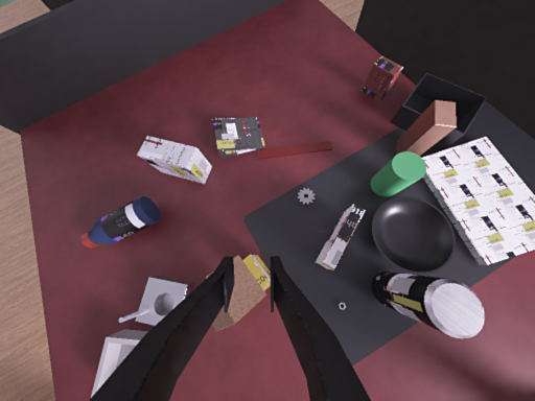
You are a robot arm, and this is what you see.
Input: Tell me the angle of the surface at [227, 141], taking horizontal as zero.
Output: 17°.
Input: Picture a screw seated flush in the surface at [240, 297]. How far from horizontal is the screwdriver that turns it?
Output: 58°.
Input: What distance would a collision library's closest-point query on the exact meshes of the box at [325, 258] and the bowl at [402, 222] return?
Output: 28 mm.
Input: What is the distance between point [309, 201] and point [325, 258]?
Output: 121 mm.
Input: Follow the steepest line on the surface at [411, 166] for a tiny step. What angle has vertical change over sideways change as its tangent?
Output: 0°.
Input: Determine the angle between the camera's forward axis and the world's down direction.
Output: 18°.
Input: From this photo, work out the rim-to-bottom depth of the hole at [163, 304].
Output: 23 mm.
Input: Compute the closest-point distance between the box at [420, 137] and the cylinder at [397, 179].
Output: 36 mm.
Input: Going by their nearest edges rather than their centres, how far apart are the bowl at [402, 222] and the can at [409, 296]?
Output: 7 mm.
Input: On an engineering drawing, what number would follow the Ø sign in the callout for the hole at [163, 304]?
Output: 34 mm.
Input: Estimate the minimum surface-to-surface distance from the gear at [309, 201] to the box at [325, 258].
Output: 56 mm.
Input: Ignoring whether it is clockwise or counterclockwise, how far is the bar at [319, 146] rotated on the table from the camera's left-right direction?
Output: 5°.
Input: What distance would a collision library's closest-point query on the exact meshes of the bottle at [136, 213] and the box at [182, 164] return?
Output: 63 mm.
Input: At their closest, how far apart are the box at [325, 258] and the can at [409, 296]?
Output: 73 mm.
